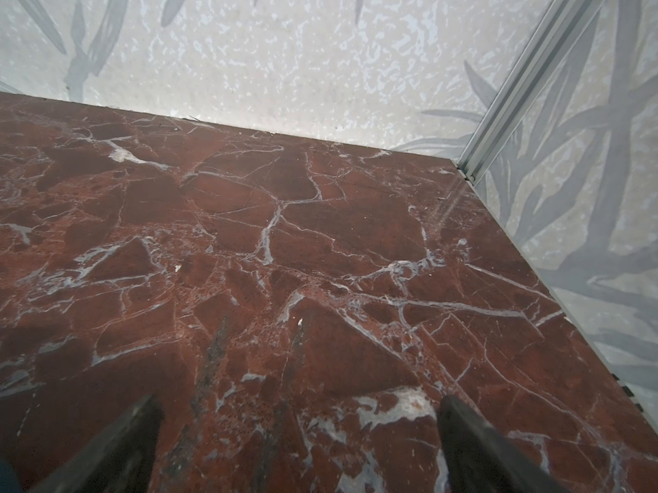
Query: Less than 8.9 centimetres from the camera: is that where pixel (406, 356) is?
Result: no
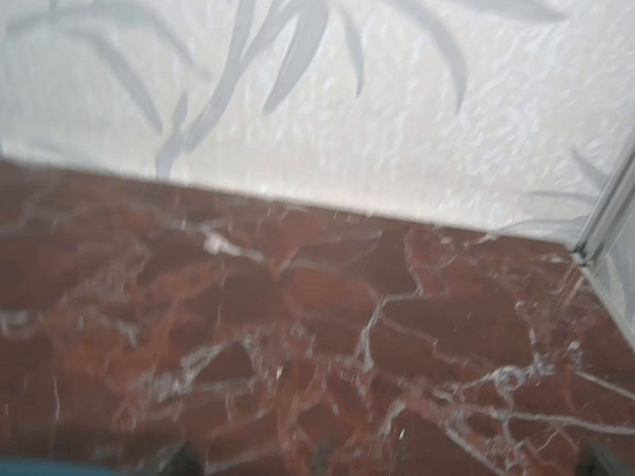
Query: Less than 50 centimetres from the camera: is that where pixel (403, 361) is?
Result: yes
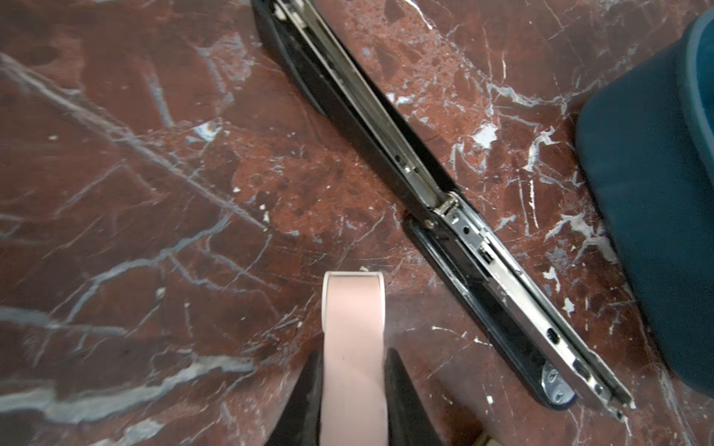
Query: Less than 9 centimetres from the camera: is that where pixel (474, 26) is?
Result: no
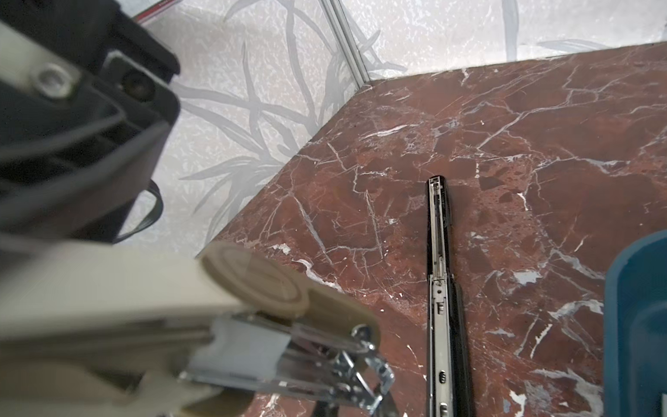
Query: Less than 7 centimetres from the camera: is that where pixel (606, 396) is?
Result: no
